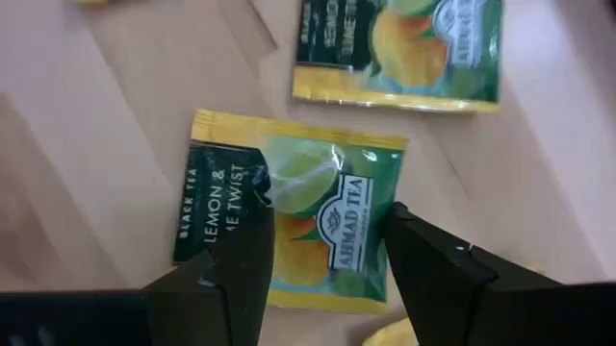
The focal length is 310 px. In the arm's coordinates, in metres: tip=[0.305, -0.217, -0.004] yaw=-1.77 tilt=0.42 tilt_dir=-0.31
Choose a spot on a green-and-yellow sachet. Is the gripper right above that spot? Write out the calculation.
Green-and-yellow sachet: pixel (289, 223)
Going straight down, the gripper lands at: (336, 223)
Error right in the image ≈ -0.016 m
Error up in the image ≈ 0.000 m
Image right, in the arm's axes = (cos(yaw), sin(yaw)) = (cos(-1.77), sin(-1.77)) = (-0.198, -0.980)
Image up, in the arm's axes = (-sin(yaw), cos(yaw)) = (0.980, -0.198)
Move = error right · image right + error up · image up = -0.016 · (-0.198, -0.980) + 0.000 · (0.980, -0.198) = (0.003, 0.016) m
New position = tip + move = (0.305, -0.217) + (0.003, 0.016) = (0.308, -0.201) m
Distance to move = √(0.003² + 0.016²) = 0.016 m
Lined up (within 0.02 m)? 0.016 < 0.02, so yes
